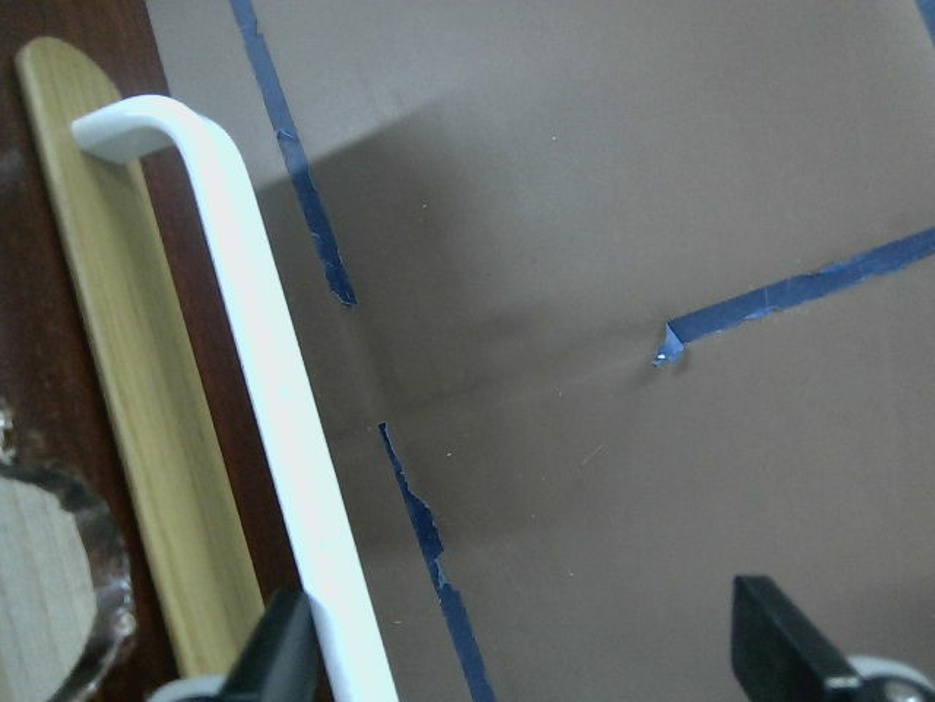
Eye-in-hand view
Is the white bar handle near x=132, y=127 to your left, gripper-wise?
yes
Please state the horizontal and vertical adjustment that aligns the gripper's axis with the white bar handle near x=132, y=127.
0.09 metres to the left, 0.11 metres up.
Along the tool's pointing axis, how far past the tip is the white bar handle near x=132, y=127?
Roughly 0.01 metres.
